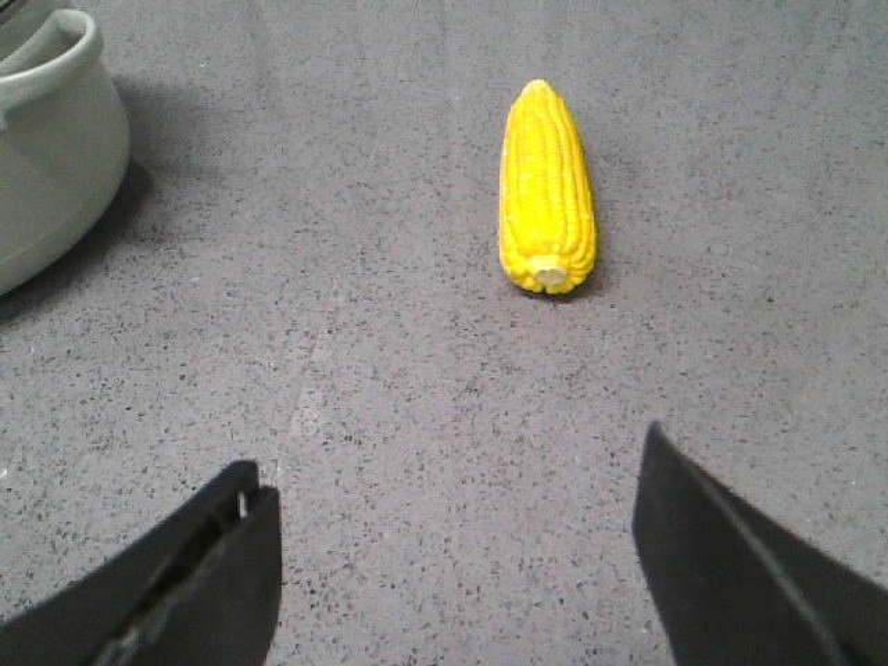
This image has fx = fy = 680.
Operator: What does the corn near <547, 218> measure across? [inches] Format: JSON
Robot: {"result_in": 1.9}
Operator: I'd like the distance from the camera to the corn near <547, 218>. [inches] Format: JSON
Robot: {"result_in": 13.8}
